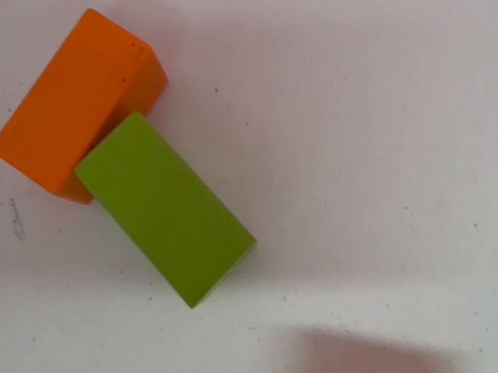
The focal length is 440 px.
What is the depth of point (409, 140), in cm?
18.3
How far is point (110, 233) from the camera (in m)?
0.177
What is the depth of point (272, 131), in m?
0.184
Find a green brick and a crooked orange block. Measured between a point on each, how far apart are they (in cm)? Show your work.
Green brick: at (188, 233), depth ≈ 14.7 cm
Crooked orange block: at (104, 79), depth ≈ 15.8 cm
Difference across the image ≈ 5.9 cm
Depth difference = 15.8 − 14.7 = 1.1 cm
Total distance = √(difference across the image² + depth difference²) = √(5.9² + 1.1²) = 6.0 cm
